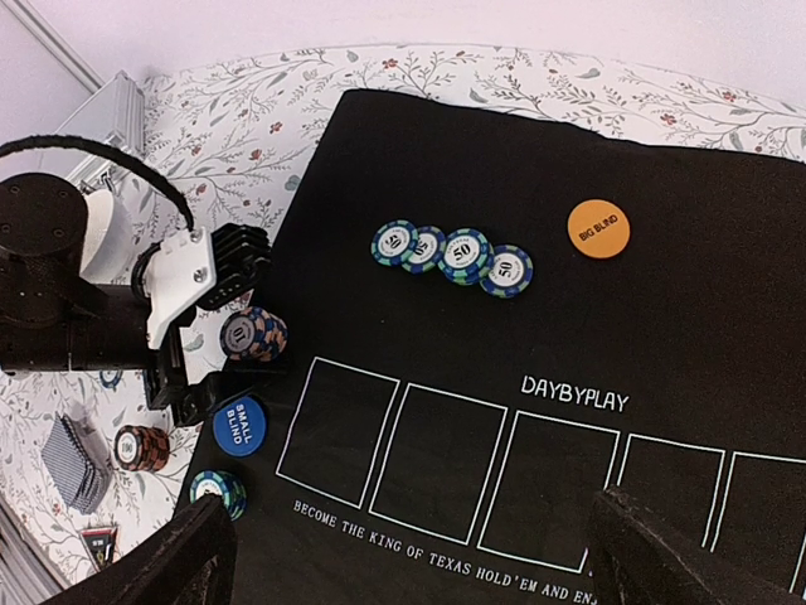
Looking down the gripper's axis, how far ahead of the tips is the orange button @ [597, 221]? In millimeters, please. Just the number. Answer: 232
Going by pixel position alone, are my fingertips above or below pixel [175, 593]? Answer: above
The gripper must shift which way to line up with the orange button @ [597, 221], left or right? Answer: right
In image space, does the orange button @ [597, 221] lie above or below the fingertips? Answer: above
